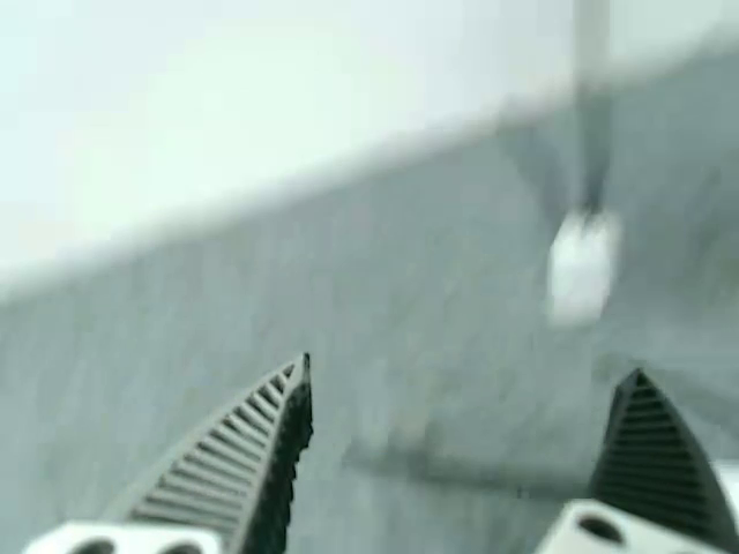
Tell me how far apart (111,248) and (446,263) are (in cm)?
28.9

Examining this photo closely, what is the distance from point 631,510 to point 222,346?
11.97 inches

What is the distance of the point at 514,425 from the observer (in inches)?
10.76

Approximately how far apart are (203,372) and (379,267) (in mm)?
137

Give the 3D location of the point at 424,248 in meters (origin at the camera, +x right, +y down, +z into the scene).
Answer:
(0.041, -0.021, 0.372)

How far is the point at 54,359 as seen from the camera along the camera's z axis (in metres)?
0.38

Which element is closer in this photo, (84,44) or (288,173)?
(84,44)

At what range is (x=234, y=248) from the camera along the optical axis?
0.41 metres

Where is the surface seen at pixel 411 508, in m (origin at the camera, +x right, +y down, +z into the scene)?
(0.022, 0.113, 0.256)

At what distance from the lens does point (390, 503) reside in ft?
0.85

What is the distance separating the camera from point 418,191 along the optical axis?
41.6 centimetres

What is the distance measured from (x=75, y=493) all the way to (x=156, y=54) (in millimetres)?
287

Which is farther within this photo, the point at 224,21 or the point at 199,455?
the point at 224,21

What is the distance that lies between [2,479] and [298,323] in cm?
20.1

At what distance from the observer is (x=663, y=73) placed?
1.485 ft

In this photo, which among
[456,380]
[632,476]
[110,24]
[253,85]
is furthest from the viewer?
[253,85]

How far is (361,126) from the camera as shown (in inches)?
17.16

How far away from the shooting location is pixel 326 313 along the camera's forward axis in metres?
0.35

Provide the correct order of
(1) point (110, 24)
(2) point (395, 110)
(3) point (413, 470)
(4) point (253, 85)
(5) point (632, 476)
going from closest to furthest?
(5) point (632, 476) → (3) point (413, 470) → (1) point (110, 24) → (4) point (253, 85) → (2) point (395, 110)

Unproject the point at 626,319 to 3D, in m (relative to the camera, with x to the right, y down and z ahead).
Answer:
(0.150, 0.024, 0.302)

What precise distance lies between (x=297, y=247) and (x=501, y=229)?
0.502ft

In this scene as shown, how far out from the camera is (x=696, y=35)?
0.46m

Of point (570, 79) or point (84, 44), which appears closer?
point (84, 44)
